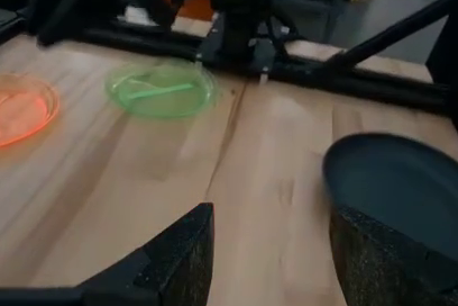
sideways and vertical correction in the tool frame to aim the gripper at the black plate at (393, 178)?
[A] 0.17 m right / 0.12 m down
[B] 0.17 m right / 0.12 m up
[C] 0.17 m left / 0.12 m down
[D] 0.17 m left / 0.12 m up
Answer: [A]
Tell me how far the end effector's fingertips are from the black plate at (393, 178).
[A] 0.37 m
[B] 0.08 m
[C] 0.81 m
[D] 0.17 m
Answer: [A]
